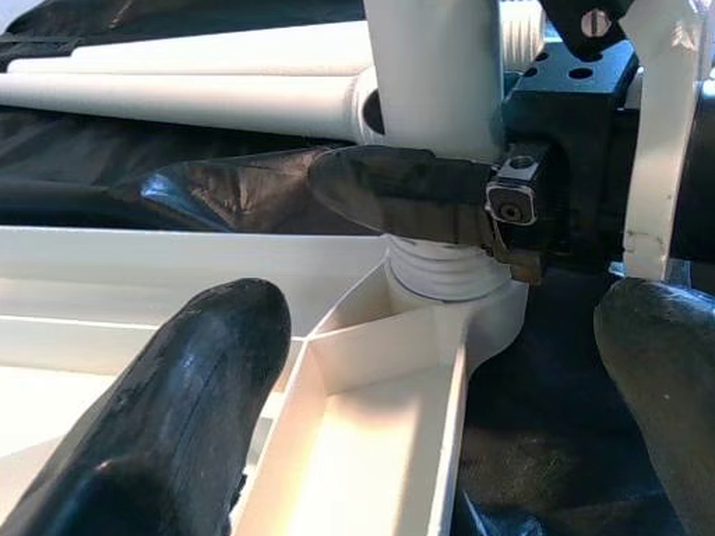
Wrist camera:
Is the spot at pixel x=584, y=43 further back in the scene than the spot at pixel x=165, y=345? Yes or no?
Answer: Yes
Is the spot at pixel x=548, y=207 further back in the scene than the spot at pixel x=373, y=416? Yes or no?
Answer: No
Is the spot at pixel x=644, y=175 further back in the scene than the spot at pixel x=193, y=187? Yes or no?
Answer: No
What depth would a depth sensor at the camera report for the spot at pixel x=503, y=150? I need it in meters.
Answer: ~0.155 m
